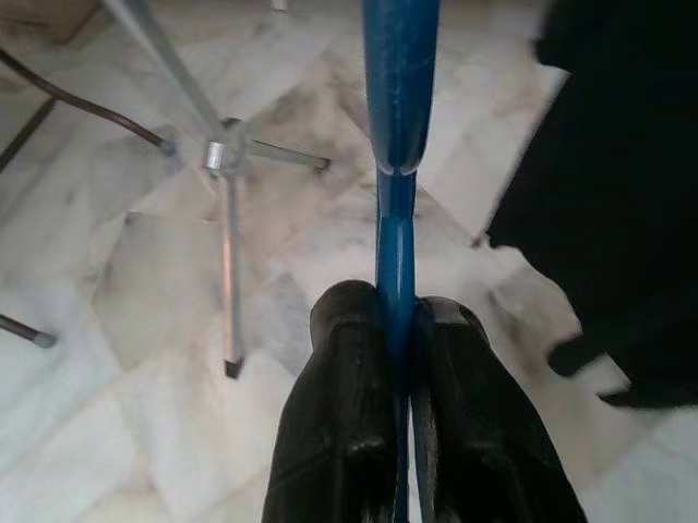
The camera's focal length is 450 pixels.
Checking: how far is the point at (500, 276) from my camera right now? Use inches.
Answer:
32.3
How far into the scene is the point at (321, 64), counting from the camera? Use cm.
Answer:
110.9
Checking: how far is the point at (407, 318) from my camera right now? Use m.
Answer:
0.089
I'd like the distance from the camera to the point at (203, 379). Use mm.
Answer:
785
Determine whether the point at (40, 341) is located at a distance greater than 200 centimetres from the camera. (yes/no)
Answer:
No.
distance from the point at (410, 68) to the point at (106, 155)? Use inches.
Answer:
44.7
